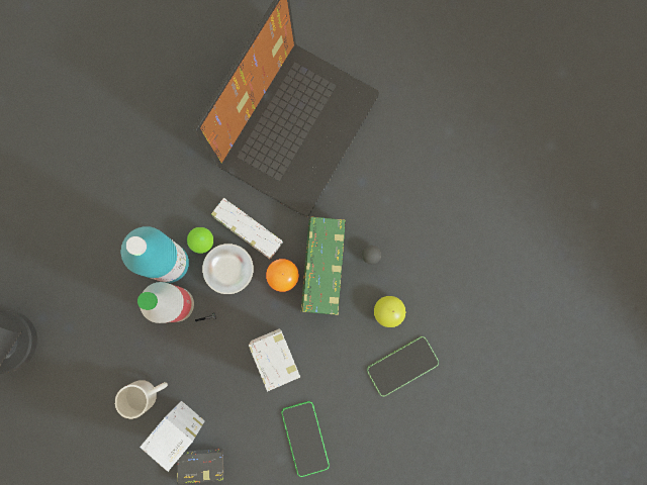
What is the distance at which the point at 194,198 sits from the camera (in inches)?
48.50

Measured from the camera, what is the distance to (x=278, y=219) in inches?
48.99

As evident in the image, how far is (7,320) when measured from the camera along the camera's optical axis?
109.1cm

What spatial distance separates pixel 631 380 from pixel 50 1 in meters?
1.581

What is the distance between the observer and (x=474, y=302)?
4.146 ft

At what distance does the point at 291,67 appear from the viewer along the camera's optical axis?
1281mm

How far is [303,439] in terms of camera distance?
3.871 ft

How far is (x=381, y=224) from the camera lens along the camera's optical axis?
126.6 centimetres

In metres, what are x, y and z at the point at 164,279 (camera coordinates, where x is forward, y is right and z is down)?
(1.104, -0.322, 0.074)

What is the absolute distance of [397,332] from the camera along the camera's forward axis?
4.060ft

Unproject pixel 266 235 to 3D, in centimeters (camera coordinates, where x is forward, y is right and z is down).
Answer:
(119.8, -12.4, -1.4)

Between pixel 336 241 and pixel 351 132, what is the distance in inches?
10.59

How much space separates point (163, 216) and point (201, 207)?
8.8 centimetres

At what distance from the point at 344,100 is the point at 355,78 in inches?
2.38

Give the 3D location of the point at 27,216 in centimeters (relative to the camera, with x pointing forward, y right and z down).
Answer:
(119.0, -65.4, -5.7)

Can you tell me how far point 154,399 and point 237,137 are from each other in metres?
0.596

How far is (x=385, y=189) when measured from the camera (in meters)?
1.278

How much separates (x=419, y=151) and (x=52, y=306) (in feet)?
2.923
